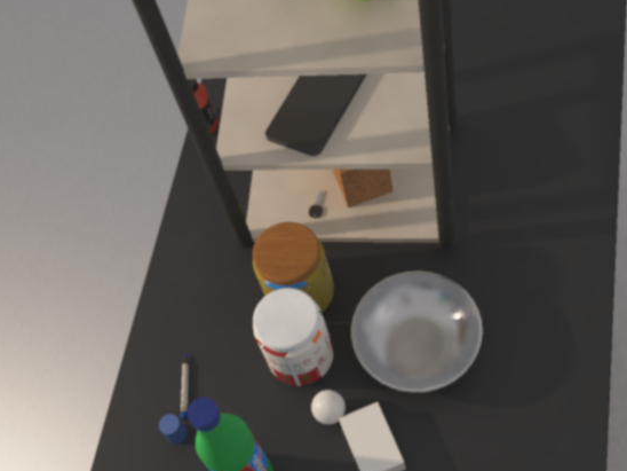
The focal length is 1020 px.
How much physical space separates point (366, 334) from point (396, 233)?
0.486 ft

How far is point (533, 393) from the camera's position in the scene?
121.7 centimetres

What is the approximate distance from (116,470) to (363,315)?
35.4cm

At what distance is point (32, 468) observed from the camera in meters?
2.02

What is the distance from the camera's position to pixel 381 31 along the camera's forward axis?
1040 mm

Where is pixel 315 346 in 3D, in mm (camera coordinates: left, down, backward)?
(-2, 128, -1186)

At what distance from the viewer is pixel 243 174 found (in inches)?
56.11

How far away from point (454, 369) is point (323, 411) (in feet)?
0.54

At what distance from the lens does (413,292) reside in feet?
4.21

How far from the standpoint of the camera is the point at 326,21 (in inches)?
41.61

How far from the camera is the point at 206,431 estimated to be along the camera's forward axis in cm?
102.4

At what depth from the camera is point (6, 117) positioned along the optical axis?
2461 mm

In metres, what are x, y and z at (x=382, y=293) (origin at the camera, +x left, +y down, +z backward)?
(-0.086, 0.072, -1.277)

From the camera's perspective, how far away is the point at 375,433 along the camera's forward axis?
1.19m

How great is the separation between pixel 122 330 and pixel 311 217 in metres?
0.90

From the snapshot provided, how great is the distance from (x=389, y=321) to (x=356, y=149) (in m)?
0.23

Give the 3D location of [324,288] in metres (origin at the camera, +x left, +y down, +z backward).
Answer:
(-0.013, 0.065, -1.264)

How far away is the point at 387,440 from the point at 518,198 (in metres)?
0.37
